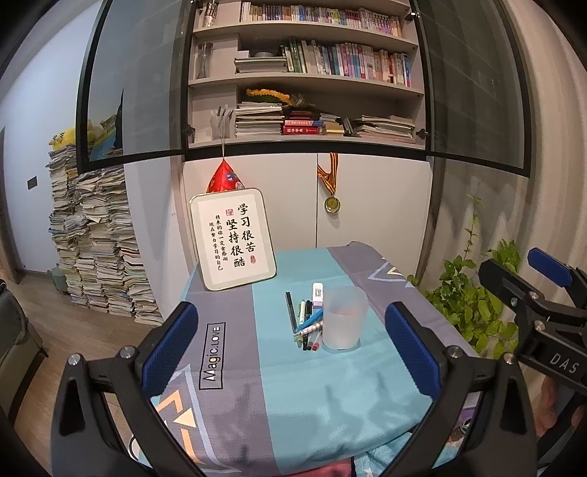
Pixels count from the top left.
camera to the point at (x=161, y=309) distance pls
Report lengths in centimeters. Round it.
Around 94 centimeters
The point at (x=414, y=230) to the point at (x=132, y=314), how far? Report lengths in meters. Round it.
Around 1.60 meters
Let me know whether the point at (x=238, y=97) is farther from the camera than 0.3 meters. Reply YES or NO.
YES
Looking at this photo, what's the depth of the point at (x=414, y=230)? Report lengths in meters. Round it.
Around 0.95 meters
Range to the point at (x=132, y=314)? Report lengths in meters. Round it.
Around 1.02 meters
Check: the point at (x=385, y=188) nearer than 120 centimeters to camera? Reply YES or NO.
YES
